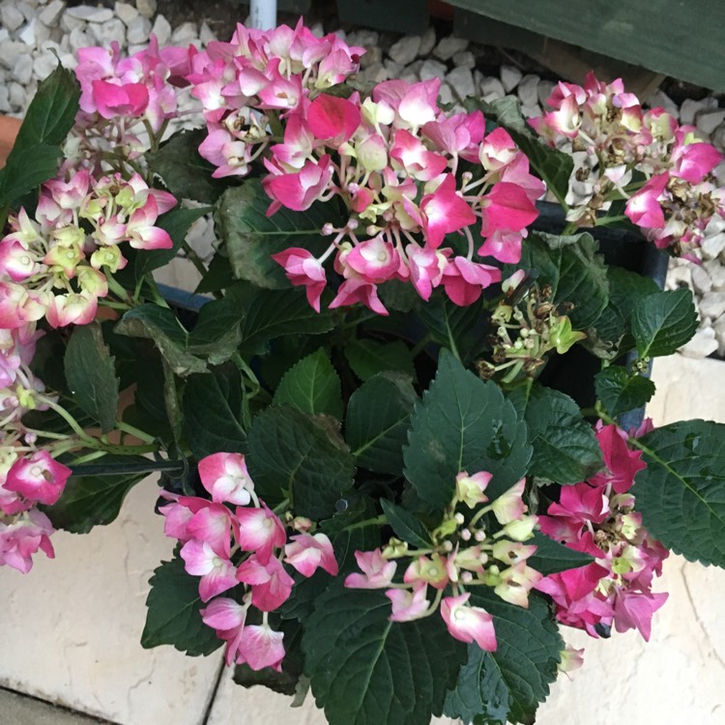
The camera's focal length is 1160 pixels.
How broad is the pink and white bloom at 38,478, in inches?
1.2 in.
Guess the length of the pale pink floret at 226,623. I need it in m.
0.037 m.
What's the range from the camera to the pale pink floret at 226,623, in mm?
643 mm.
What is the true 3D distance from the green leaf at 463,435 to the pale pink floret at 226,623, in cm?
16.8 cm.
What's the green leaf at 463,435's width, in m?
0.066 m.
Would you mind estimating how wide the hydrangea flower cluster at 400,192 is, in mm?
142 mm.
